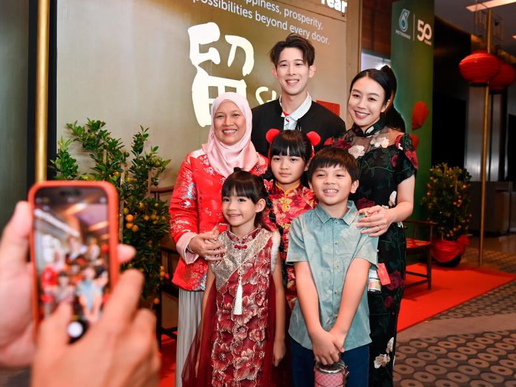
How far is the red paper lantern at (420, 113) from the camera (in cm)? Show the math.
Edge pixels: (422, 101), (414, 130)
Physical size across the view ≈ 37.3 cm
Size in pixels = sqrt((422 - 414)^2 + (130 - 101)^2) = 30 px
Focal length ≈ 430 px
Distance from the camera = focal length * physical size / size in pixels = 430 * 37.3 / 30 = 534.6 cm
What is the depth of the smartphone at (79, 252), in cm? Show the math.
Edge pixels: (70, 180), (74, 341)
Physical size across the view ≈ 19.1 cm
Size in pixels = sqrt((74 - 70)^2 + (341 - 180)^2) = 161 px
Distance from the camera = focal length * physical size / size in pixels = 430 * 19.1 / 161 = 51.0 cm
